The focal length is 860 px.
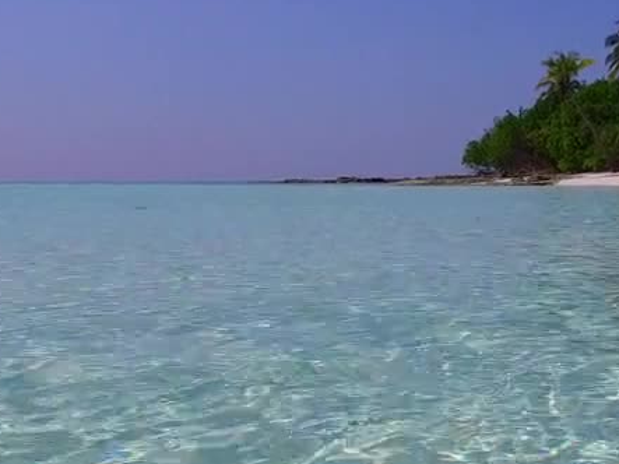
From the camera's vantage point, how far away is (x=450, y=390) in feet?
13.3

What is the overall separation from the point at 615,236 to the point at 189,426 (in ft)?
33.2

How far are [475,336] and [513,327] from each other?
14.9 inches

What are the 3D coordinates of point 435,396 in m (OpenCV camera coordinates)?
(0.58, 0.76, 3.95)

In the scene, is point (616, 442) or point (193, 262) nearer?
point (616, 442)

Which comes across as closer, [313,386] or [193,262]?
[313,386]

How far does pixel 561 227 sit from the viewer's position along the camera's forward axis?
14767mm

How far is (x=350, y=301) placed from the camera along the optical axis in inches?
267

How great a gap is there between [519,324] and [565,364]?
1.14 meters

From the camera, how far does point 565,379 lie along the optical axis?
165 inches

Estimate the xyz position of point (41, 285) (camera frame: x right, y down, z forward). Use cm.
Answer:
(-246, 49, 797)

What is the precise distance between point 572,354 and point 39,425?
2810 mm

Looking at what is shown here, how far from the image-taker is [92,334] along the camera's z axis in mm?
5551

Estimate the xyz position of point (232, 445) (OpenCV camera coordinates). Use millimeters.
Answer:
(-298, 828, 3347)

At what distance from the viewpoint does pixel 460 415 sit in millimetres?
3643

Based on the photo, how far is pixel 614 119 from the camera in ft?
166

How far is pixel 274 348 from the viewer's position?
504cm

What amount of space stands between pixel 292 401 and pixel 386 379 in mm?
572

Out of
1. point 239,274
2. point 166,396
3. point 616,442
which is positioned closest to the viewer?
point 616,442

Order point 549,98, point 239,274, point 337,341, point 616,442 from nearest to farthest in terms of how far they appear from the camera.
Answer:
point 616,442
point 337,341
point 239,274
point 549,98

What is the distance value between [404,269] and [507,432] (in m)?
5.53

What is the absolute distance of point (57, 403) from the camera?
3945 millimetres

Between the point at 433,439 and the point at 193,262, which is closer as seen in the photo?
the point at 433,439
